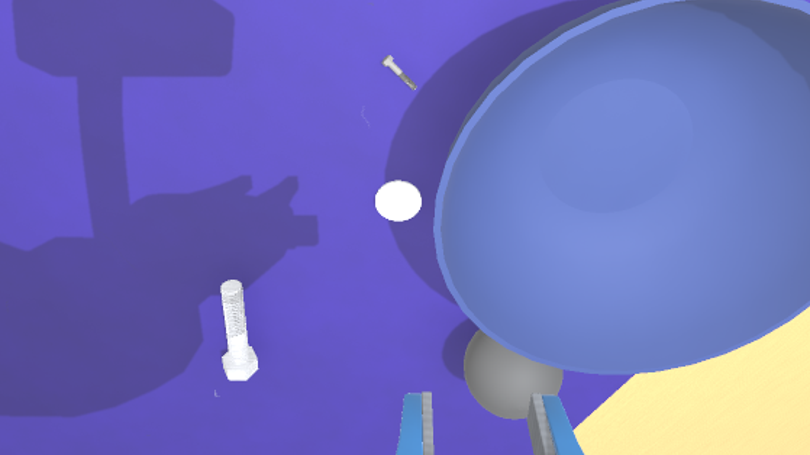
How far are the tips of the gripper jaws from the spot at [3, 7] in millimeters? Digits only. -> 276
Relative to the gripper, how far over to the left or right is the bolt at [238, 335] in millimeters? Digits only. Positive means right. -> -111
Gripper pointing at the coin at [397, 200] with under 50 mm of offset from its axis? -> no
